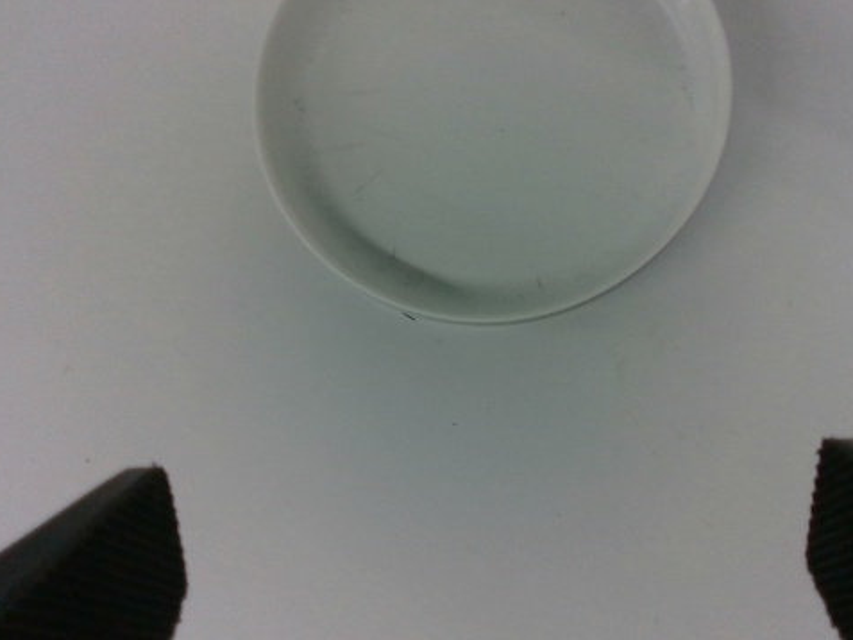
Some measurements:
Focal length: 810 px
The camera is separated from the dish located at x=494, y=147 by 32.7 cm.
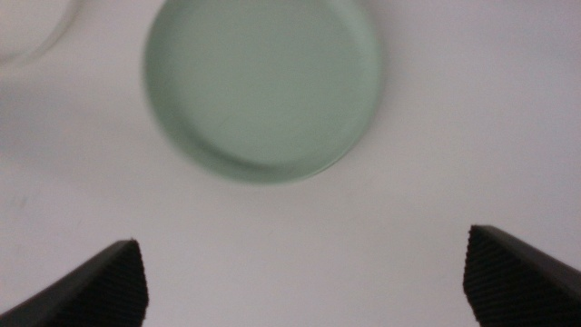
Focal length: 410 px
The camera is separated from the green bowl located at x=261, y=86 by 32.4 cm.
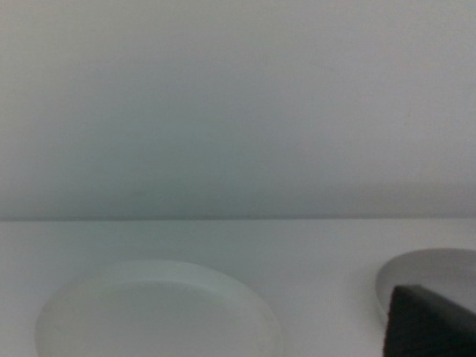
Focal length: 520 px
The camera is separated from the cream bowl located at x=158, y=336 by 40.8 cm.
